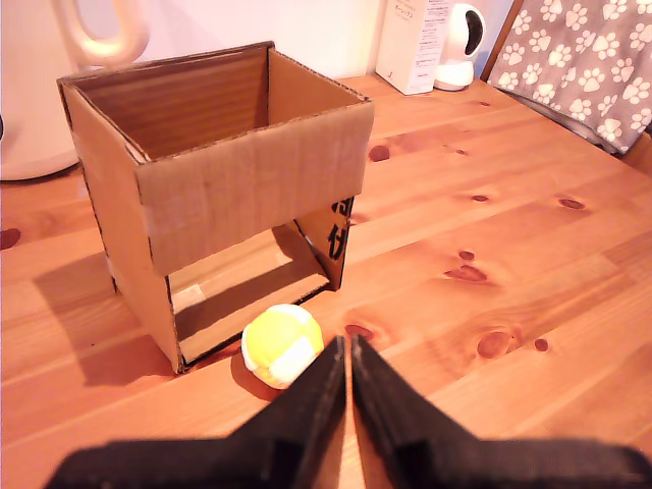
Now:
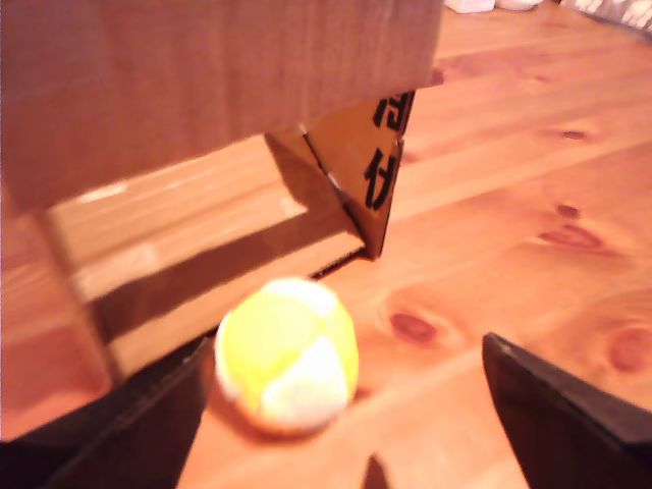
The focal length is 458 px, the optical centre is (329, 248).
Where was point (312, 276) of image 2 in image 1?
[296, 302]
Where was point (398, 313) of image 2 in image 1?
[350, 323]
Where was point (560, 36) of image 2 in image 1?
[482, 114]
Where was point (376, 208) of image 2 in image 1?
[335, 258]
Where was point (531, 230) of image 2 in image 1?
[440, 269]
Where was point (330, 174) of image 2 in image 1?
[306, 236]
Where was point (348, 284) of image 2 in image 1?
[319, 306]
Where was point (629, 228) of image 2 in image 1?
[505, 266]
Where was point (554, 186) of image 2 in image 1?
[460, 237]
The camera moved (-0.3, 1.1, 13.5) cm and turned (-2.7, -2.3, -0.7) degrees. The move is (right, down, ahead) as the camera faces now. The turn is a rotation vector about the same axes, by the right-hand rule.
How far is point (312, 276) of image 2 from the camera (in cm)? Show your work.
In image 1: (296, 302)
Lens distortion: small
Corrected for the turn = (296, 302) rotated by (2.7, 2.3, 0.7) degrees = (314, 280)
Shift in y = 280 − 276 = 4 px, too small to triangulate
Depth by eye ≈ 23.2 cm
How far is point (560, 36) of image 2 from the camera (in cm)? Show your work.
In image 1: (482, 114)
Lens distortion: small
Corrected for the turn = (482, 114) rotated by (2.7, 2.3, 0.7) degrees = (507, 90)
Shift in y = 90 − 36 = 54 px
Pixels from centre = 90 − 248 = -158 px
Depth = (focal length × move down − pixels from centre × move ahead) ÷ shift = (458 × 1.1 − (-158) × 13.5) ÷ 54 = (503.8 − (-2133)) ÷ 54 = 2636.8 ÷ 54 = 48.8 cm
